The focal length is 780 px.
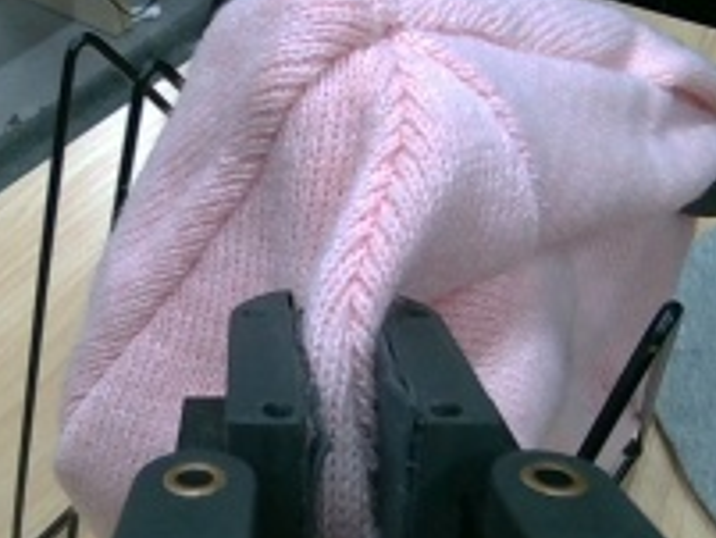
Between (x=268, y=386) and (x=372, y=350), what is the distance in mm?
18

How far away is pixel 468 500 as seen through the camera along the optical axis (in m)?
0.080

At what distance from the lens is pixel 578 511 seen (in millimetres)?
67

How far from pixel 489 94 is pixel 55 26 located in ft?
5.736

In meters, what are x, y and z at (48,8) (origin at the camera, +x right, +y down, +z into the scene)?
(-0.699, -0.587, 1.692)

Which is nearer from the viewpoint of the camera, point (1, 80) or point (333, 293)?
point (333, 293)

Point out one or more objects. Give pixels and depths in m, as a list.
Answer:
- pink hat (422, 187): 0.102 m

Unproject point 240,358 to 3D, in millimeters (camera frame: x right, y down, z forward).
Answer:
(-14, 10, 89)

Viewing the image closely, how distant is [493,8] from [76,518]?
0.246m

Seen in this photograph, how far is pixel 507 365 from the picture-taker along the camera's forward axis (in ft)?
0.457

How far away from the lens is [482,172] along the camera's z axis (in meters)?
0.111

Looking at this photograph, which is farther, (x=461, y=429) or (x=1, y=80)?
(x=1, y=80)

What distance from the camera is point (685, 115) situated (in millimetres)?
172

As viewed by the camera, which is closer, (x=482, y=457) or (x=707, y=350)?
(x=482, y=457)

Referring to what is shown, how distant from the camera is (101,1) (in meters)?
1.573

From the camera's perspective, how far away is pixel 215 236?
0.405 feet

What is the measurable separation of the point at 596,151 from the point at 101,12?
1.653 metres

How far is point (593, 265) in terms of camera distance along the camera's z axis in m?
0.166
